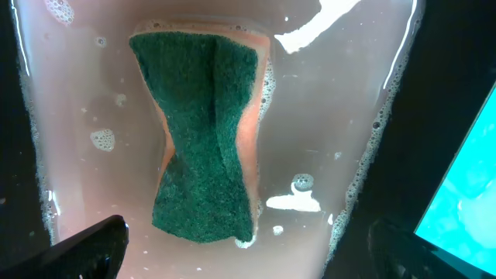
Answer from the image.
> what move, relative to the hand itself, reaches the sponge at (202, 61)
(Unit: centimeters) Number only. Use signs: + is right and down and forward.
[-1.5, -5.8, 2.0]
